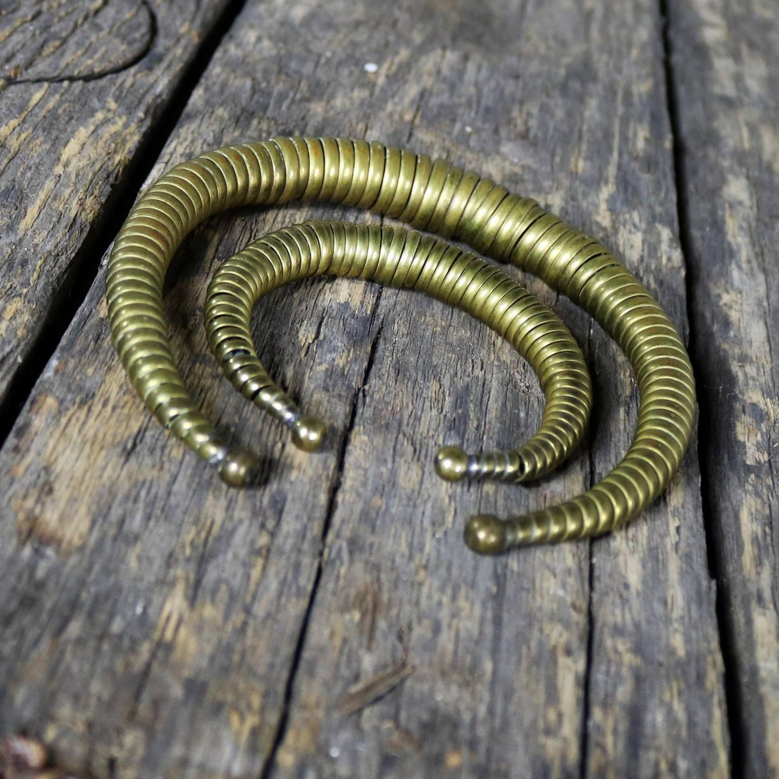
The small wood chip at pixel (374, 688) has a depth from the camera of 15 cm.
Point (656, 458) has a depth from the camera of 16 cm.
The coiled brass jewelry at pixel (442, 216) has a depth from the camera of 19 cm.
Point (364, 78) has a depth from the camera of 22 cm.
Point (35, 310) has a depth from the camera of 17 cm.
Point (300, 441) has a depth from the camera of 16 cm.
